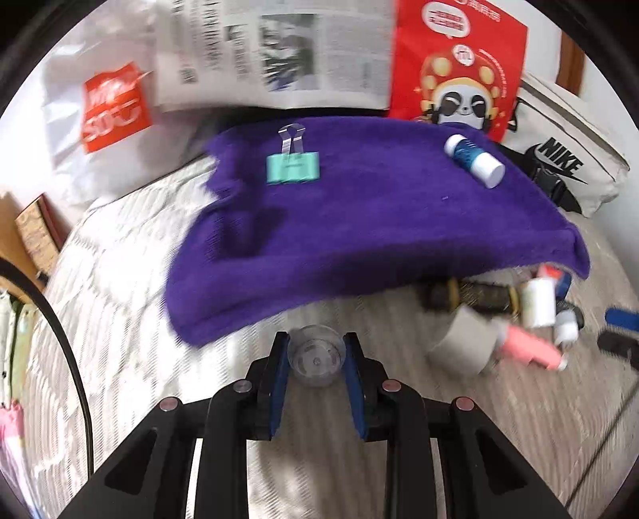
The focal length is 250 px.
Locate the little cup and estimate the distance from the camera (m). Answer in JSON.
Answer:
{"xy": [316, 355], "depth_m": 0.121}

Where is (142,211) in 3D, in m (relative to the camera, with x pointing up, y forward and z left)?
(0.069, 0.203, 0.181)

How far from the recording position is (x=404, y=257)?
0.122 metres

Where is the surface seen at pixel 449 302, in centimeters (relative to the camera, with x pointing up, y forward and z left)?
(-1.5, 13.2, -8.1)

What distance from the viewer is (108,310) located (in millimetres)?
138

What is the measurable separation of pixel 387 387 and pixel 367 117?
0.923 feet

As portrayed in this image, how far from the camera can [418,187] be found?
208mm

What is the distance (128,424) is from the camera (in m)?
0.093

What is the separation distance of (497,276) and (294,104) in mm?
249

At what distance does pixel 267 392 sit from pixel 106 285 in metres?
0.181

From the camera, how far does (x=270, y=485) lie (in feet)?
0.276

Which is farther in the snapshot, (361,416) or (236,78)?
(236,78)

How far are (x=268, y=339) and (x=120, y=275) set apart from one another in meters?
0.144

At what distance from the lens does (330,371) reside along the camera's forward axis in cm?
11.7

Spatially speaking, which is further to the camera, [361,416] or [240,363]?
[240,363]

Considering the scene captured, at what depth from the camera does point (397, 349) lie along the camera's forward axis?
0.126 metres

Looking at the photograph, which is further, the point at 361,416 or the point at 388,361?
the point at 388,361

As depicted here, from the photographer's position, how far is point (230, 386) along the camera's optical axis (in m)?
0.075
